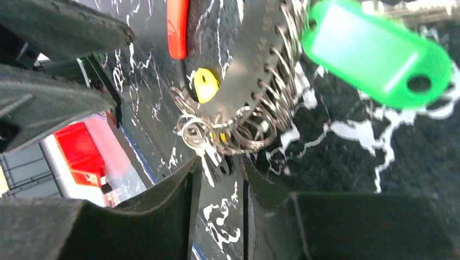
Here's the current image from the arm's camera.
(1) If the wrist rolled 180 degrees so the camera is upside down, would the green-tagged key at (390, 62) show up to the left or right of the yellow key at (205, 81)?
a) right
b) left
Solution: b)
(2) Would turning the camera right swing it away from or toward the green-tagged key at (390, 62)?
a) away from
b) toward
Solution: b)
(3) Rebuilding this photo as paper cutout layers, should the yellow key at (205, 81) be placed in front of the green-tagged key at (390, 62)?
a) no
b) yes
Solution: a)
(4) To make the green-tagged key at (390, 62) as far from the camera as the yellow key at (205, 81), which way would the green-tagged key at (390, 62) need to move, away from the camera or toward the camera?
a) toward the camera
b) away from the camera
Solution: b)
